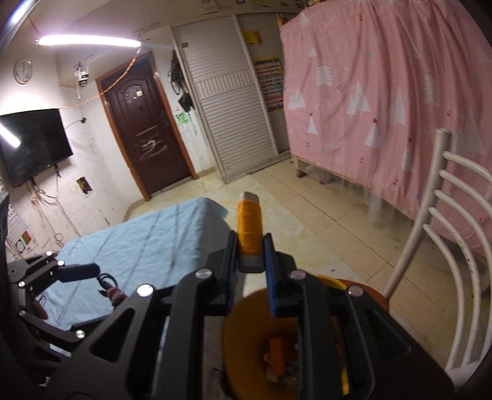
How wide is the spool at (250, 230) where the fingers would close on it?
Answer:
0.6 inches
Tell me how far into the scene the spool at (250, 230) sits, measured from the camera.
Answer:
4.5 inches
